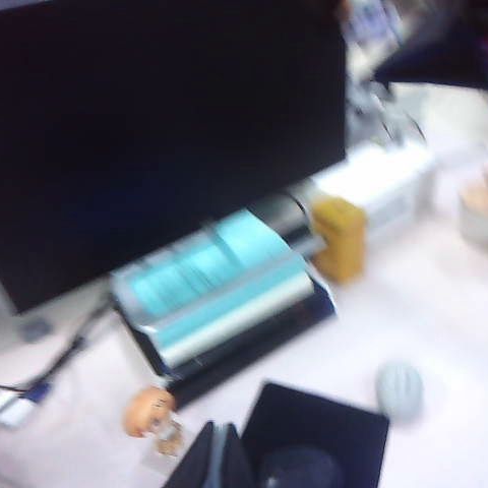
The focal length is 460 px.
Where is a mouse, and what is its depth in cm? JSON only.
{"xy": [400, 385], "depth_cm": 58.8}
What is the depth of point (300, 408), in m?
0.627
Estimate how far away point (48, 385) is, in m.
0.690
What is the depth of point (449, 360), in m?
0.667
